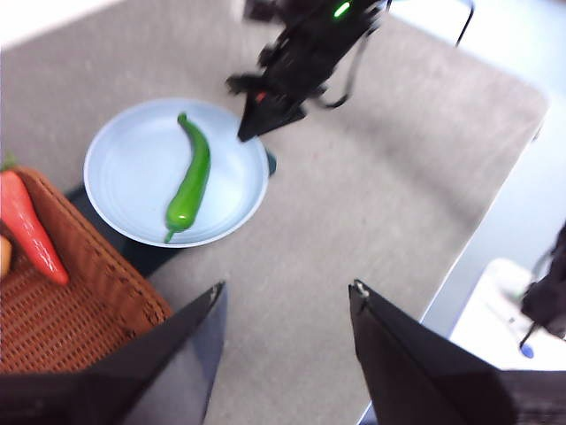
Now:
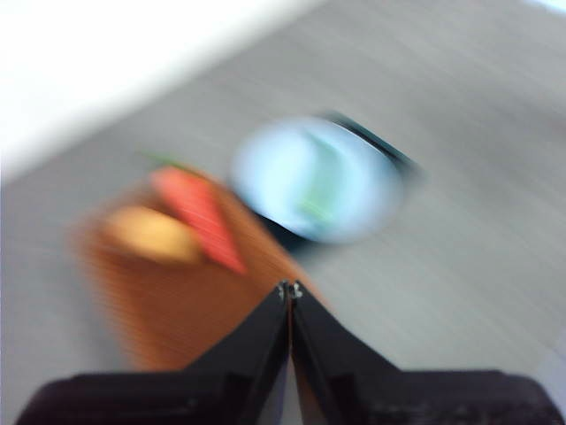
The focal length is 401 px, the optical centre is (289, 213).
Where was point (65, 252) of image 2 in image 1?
out of view
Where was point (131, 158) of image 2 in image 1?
out of view
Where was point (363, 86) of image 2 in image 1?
[215, 70]
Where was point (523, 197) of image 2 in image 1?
[365, 184]
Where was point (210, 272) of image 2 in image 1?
[35, 287]
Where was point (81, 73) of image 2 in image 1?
out of view
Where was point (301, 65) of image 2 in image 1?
[144, 43]
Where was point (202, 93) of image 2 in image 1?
[21, 68]
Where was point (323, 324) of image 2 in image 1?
on the gripper
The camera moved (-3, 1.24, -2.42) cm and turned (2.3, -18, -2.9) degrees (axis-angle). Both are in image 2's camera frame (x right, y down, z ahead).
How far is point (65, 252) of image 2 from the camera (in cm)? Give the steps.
In image 1: out of view, so can't triangulate
Depth by eye ≈ 58.9 cm
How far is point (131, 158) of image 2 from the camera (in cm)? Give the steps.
In image 1: out of view, so can't triangulate
Depth by eye ≈ 69.8 cm
